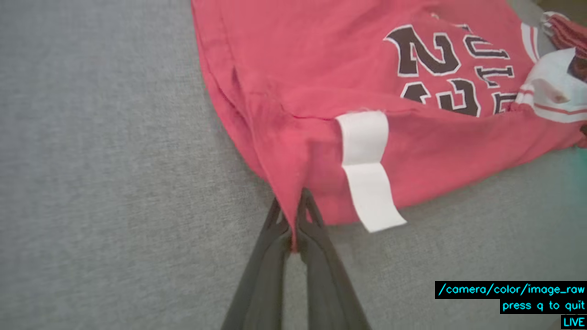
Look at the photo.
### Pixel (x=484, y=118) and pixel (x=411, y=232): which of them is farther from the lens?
Pixel (x=484, y=118)

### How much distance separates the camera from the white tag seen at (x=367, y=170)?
0.130 metres

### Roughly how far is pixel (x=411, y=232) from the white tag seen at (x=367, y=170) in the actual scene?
0.058 metres

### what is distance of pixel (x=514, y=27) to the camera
0.268 metres

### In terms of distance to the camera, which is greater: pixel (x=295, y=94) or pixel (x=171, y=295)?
Pixel (x=295, y=94)

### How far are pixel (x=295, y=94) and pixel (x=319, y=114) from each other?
0.021 metres

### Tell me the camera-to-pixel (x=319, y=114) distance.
0.132 metres

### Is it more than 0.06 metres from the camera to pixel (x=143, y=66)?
Yes

